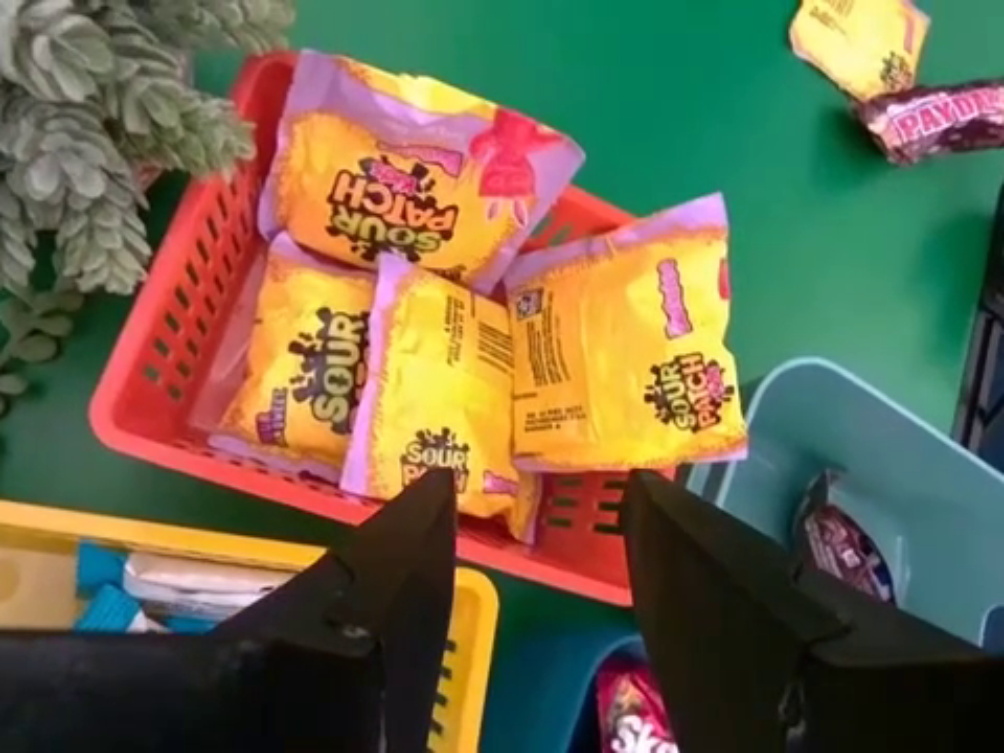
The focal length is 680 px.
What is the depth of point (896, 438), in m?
0.24
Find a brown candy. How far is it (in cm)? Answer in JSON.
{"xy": [923, 122], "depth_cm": 31.6}
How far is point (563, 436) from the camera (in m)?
0.21
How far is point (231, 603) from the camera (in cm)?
18.1
